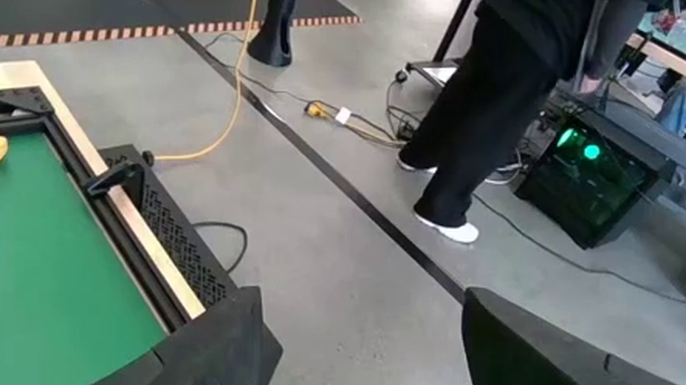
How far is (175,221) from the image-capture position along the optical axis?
3.278 ft

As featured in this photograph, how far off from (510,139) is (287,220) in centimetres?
91.2

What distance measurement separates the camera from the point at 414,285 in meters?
2.033

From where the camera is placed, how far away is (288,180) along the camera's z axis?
7.567 feet

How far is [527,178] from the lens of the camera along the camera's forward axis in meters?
2.882

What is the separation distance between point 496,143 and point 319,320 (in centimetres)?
88.7

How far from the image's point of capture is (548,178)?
2789 mm

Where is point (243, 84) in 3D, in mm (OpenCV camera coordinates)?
(-557, -599, 2834)

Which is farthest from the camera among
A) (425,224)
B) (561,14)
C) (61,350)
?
(425,224)

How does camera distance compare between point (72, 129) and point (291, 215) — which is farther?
point (291, 215)

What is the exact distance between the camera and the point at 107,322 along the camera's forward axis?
0.485m

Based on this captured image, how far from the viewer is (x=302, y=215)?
2.146 metres

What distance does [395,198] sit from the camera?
2.452 metres

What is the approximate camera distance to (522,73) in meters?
1.615

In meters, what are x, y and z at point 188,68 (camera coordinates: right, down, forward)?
(-0.855, -0.676, 2.776)

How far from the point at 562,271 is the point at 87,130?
89.41 inches

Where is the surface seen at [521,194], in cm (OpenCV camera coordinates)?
(100.0, 1.5, 290.6)

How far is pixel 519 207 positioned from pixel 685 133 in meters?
0.844

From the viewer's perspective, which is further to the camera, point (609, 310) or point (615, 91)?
point (615, 91)

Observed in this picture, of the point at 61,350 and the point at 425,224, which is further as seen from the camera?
the point at 425,224

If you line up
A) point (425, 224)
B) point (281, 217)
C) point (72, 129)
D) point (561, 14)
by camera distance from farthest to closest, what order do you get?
point (425, 224) → point (281, 217) → point (561, 14) → point (72, 129)

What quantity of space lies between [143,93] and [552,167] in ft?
7.053

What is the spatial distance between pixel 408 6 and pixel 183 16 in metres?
2.350
